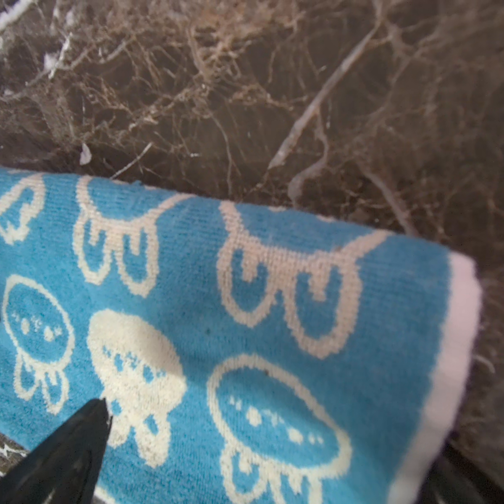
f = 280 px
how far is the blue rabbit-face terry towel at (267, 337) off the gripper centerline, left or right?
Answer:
0.009 m to the right
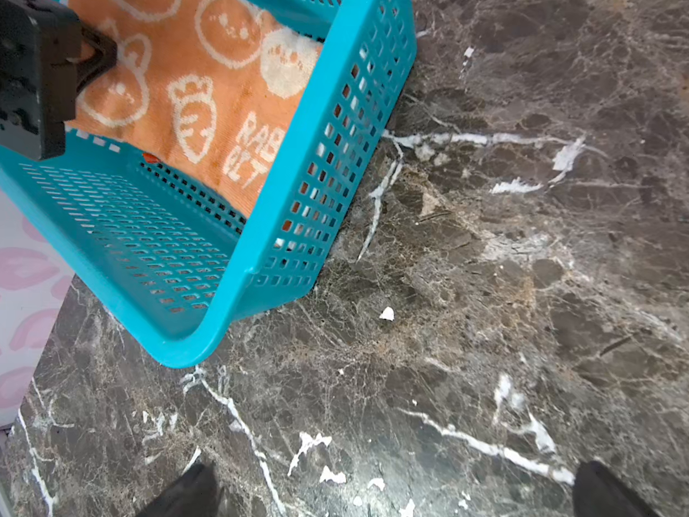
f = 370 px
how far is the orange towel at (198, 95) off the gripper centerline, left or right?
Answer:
0.141 m to the left
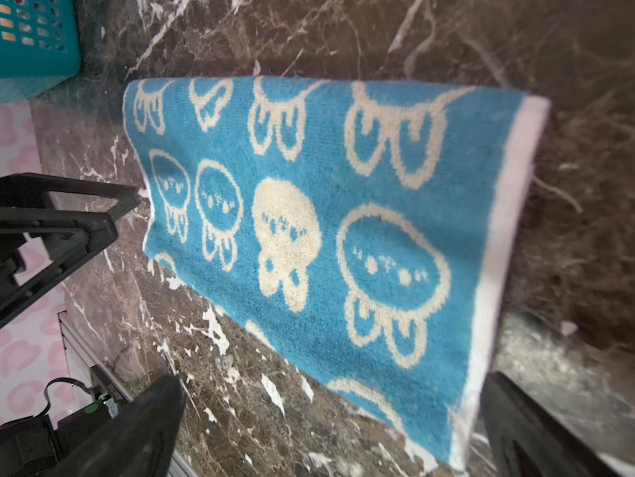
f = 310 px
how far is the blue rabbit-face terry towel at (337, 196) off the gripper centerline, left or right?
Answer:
0.004 m to the right
